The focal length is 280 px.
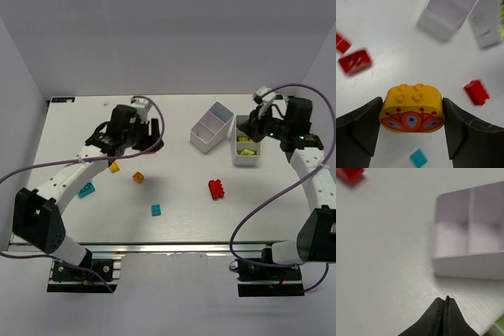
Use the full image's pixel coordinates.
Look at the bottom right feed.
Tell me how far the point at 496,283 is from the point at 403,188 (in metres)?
0.218

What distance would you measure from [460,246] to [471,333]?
0.329 meters

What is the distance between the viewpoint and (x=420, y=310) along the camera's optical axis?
387 millimetres

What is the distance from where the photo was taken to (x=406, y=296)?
0.397 m

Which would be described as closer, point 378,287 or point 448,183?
point 378,287

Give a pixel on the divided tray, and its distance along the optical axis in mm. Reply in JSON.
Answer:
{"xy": [470, 266], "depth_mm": 350}

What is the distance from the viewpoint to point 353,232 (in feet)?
1.465

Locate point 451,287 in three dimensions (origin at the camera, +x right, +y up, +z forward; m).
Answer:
(0.046, -0.051, 0.395)

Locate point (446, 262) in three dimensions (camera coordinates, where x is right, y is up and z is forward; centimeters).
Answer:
(3.4, -1.3, 34.4)

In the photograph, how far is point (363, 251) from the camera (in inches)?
17.03

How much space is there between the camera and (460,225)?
430 mm

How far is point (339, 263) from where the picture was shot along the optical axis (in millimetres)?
429

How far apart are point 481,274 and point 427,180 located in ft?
0.637

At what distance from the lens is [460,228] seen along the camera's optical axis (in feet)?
1.405

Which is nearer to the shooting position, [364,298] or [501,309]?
[501,309]

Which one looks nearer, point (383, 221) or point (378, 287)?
point (378, 287)

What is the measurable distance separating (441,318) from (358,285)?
0.316m

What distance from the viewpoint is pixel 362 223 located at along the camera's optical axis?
1.483ft
